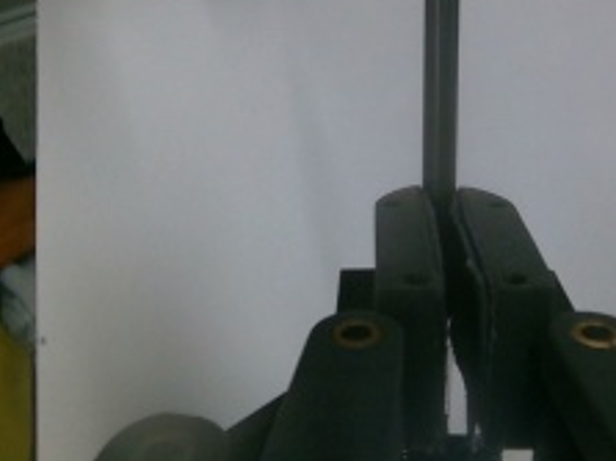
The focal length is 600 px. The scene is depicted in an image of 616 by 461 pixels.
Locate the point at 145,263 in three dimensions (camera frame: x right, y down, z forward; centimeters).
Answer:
(-6.1, 1.2, 23.7)

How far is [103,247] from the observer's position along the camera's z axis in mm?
244

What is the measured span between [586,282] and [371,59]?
13.1cm

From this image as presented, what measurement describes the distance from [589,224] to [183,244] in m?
0.152

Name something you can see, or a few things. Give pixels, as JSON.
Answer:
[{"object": "stick", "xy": [440, 37]}]

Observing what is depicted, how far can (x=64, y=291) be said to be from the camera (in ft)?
0.783

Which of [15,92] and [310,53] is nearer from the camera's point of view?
[310,53]

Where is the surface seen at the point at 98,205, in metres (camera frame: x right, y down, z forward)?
(-0.083, -0.010, 0.253)

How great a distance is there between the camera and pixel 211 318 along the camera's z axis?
0.727ft

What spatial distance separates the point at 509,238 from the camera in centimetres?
8.2

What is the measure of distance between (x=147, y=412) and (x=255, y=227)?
0.074 m

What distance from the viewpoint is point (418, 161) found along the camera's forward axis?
232mm

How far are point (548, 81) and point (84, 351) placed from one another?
207mm

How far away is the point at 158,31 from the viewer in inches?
11.49

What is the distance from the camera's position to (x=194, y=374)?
0.703ft

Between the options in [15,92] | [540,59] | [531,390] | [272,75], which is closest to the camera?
[531,390]

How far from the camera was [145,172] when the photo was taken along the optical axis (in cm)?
25.6

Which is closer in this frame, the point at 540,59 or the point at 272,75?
the point at 540,59
